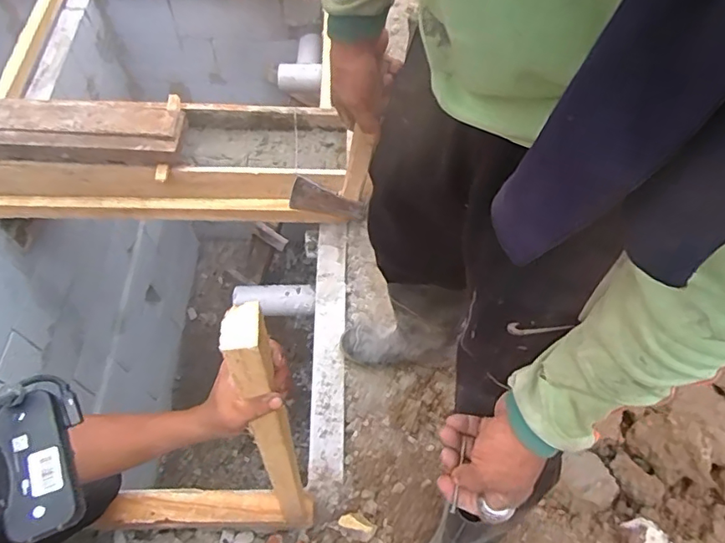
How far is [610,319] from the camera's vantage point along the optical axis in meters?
0.380

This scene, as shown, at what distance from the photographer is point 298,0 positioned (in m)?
1.815

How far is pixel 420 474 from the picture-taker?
1.031 meters

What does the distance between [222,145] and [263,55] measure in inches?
33.05

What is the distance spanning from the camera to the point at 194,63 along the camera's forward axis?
1998 mm

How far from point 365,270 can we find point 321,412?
0.364 m

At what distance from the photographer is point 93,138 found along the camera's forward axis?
1.139m

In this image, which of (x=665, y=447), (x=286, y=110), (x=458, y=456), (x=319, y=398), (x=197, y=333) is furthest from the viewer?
(x=197, y=333)

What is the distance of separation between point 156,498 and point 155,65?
1616 millimetres

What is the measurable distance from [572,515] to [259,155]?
1.031 meters

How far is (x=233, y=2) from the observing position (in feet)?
5.822

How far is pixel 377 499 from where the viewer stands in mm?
1006

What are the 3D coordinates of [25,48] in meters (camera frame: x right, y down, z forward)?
(-0.993, -0.655, 1.515)

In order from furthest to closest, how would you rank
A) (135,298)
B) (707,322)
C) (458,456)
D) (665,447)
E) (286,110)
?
(135,298), (286,110), (665,447), (458,456), (707,322)

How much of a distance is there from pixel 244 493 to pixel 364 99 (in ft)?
2.507

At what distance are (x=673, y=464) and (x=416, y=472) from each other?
447mm

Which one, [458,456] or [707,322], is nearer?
[707,322]

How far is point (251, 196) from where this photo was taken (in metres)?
1.256

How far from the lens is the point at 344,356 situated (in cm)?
115.8

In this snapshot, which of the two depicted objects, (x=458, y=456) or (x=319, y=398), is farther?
(x=319, y=398)

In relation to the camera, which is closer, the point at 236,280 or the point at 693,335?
the point at 693,335

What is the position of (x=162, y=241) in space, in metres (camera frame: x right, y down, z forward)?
(-0.917, -0.135, 2.377)

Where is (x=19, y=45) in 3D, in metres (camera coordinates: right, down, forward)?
(-0.998, -0.657, 1.497)
